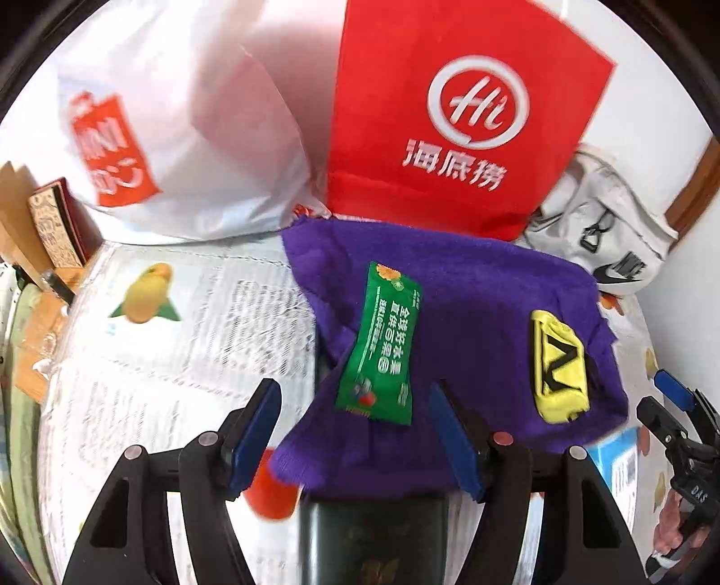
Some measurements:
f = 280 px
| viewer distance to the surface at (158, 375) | 0.174 m |
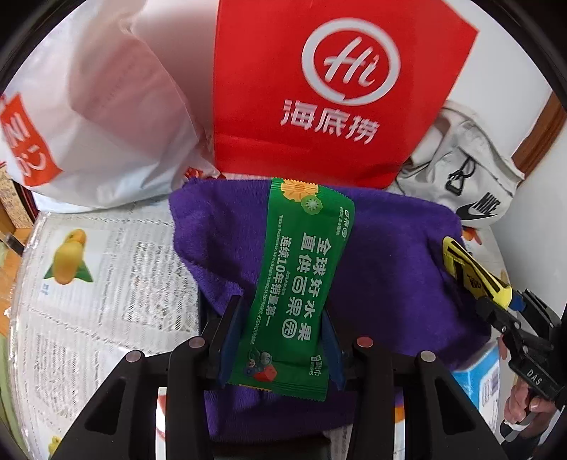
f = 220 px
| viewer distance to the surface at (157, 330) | 0.148 m |
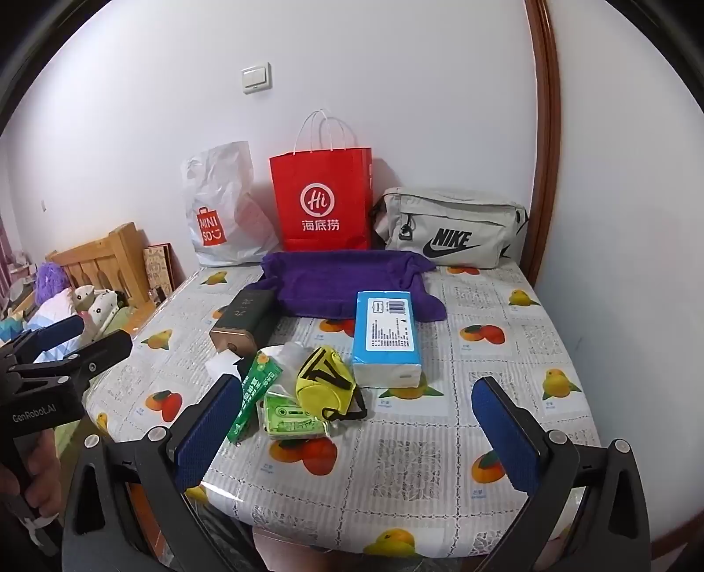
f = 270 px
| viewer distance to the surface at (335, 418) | 0.288 m |
